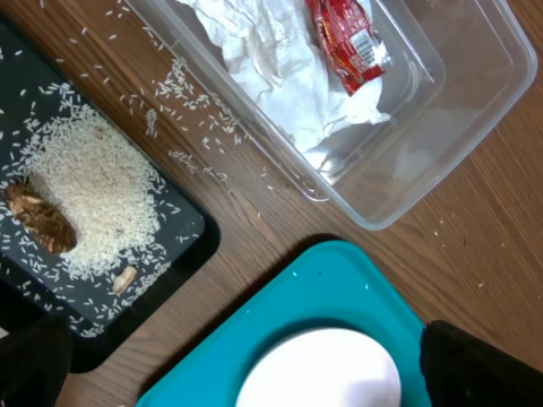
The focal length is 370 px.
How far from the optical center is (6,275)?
0.998 feet

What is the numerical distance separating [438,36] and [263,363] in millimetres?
361

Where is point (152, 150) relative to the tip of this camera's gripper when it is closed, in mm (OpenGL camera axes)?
(-100, 81, -226)

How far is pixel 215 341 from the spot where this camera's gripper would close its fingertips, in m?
0.297

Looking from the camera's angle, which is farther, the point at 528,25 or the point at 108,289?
the point at 528,25

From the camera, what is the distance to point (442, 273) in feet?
1.406

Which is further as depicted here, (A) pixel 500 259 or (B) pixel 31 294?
(A) pixel 500 259

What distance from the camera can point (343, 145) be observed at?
36.4cm

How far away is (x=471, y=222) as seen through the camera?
0.425 metres

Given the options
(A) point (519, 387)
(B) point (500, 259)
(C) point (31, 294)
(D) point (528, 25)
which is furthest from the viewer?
(B) point (500, 259)

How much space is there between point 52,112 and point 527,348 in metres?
0.604

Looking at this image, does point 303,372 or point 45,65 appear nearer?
point 45,65

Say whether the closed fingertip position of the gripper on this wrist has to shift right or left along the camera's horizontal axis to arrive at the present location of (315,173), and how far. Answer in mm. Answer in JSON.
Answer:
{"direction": "right", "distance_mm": 39}

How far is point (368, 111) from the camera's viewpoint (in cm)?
34.7

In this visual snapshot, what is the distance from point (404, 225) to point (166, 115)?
26.9 cm

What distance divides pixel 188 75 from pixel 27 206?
17.3 cm

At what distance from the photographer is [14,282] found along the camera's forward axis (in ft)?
1.007

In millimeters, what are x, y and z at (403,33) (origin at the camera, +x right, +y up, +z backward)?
(123, 160, -352)

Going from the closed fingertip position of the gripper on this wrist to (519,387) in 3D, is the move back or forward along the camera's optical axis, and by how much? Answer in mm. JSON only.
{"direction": "back", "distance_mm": 29}

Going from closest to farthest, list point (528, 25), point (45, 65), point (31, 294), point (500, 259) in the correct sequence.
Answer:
point (45, 65) < point (31, 294) < point (528, 25) < point (500, 259)

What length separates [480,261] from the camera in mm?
439

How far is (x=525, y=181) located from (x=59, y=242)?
490mm

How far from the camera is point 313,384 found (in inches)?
15.94

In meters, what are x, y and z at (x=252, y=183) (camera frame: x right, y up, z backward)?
(-0.018, 0.019, -0.350)

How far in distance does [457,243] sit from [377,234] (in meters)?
0.103

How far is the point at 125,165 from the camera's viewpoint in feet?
1.025

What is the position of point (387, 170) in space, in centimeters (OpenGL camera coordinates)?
(10.9, 3.2, -35.5)
